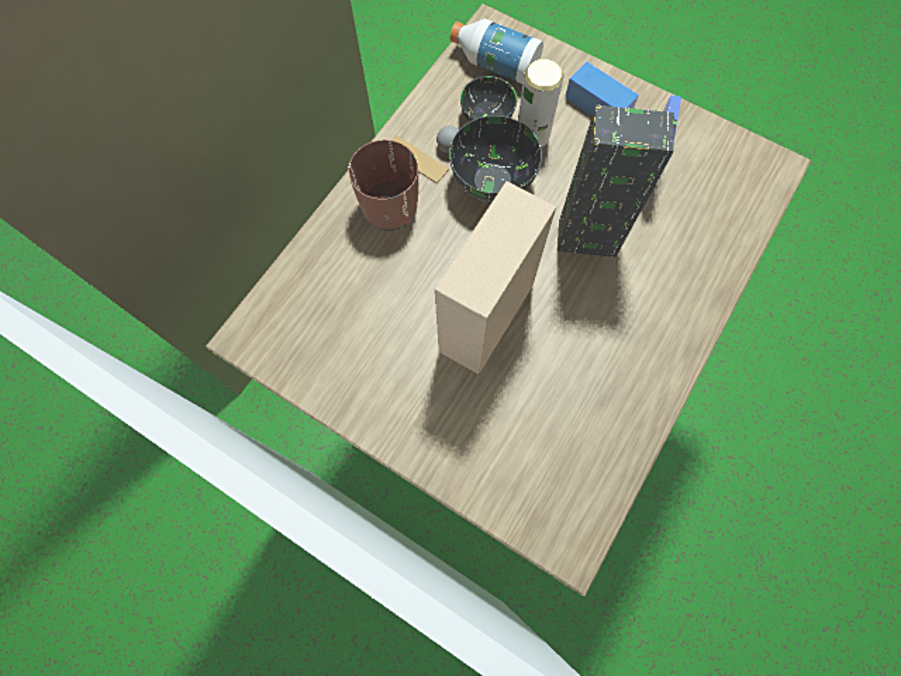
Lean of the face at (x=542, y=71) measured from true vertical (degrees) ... 90°
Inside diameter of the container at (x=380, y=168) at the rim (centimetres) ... 9.2 cm
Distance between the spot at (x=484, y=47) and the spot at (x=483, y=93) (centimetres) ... 6.6 cm
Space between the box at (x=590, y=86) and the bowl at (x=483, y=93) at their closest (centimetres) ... 8.6 cm
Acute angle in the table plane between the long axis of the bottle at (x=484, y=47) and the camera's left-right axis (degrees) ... 27°
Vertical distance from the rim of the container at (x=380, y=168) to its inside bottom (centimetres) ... 9.3 cm
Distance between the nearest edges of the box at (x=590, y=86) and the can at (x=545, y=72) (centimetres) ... 6.5 cm
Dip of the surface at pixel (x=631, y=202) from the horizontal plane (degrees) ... 90°
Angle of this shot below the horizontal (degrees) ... 71°
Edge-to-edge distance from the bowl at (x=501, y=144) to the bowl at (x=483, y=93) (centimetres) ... 1.5 cm
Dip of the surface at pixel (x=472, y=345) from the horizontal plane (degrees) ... 90°
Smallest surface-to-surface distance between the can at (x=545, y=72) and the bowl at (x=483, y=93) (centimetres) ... 0.9 cm
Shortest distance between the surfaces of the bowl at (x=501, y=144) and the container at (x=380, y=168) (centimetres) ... 4.9 cm
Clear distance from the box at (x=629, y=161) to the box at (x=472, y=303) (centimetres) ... 6.5 cm
